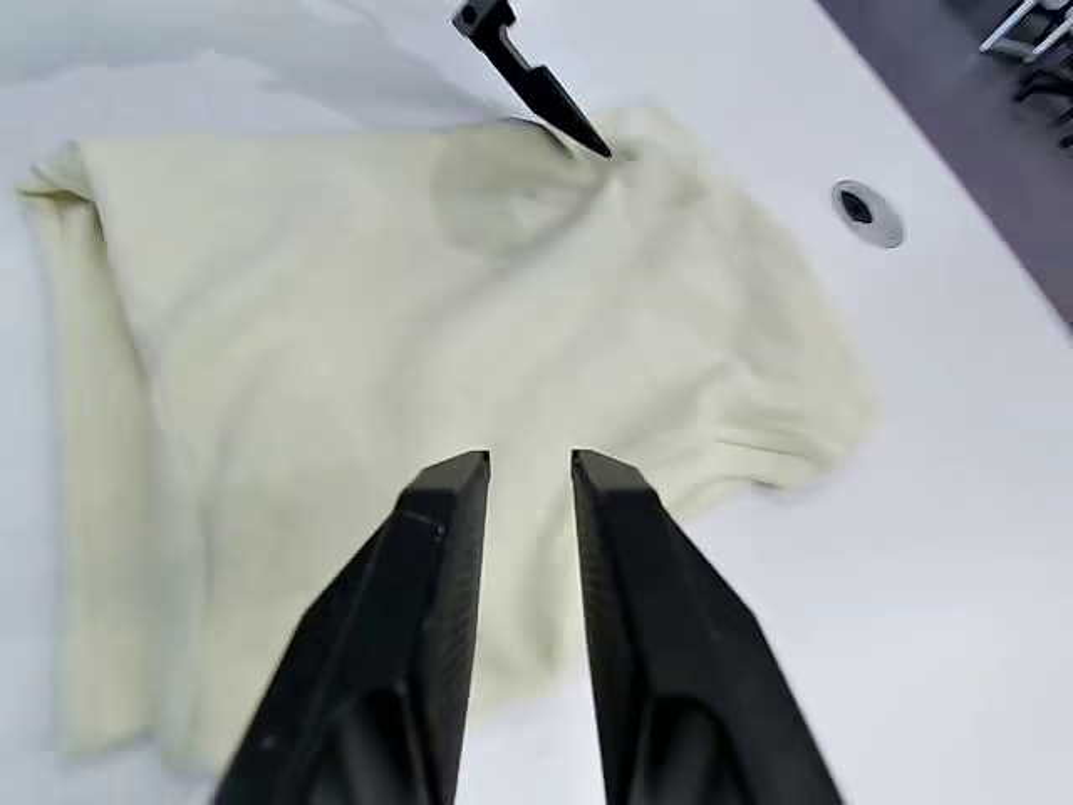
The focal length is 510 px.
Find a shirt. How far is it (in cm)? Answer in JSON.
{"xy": [336, 371], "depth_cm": 20.4}
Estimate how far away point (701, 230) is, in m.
0.297
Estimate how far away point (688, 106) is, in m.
0.356
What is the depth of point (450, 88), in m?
0.302
